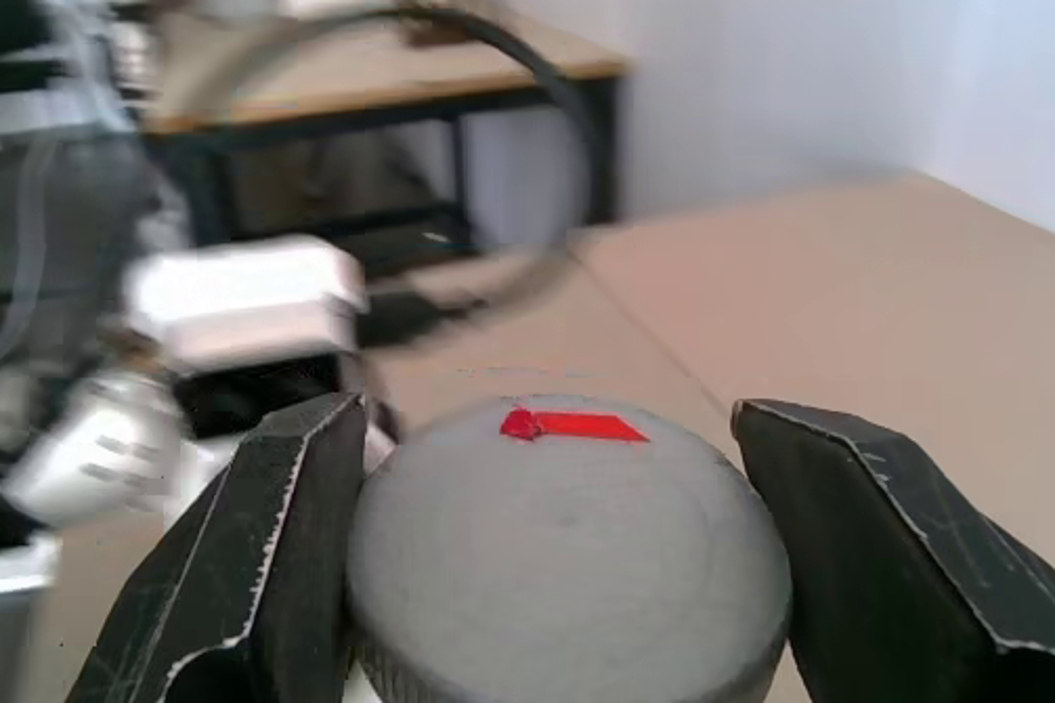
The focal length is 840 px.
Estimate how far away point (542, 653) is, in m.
0.075
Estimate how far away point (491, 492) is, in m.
0.090
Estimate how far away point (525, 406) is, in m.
0.103
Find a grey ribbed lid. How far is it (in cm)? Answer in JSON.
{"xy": [571, 601], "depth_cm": 7.9}
